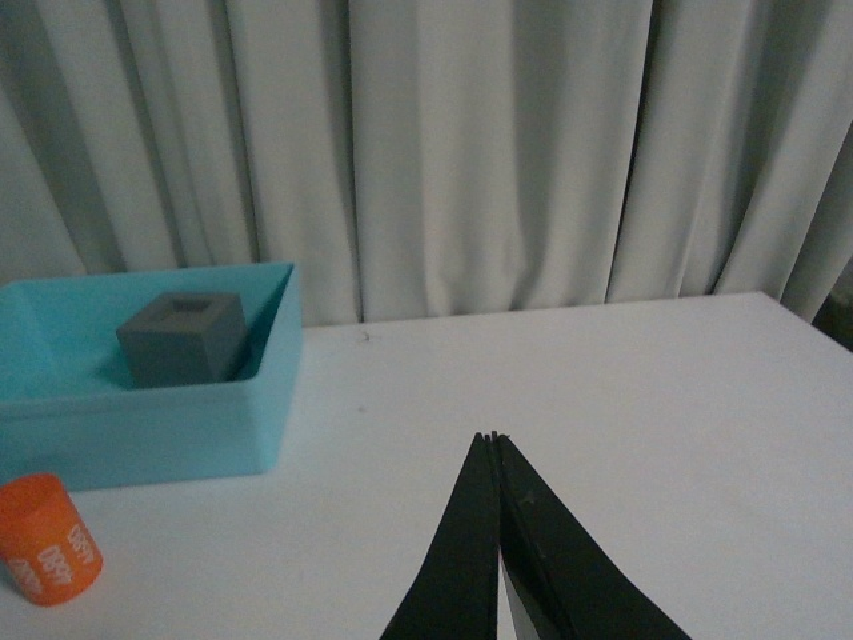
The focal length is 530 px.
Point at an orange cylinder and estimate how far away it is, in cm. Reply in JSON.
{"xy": [48, 539], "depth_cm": 34.2}
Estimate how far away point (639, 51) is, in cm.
52.9
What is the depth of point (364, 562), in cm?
39.2
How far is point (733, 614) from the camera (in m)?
0.351
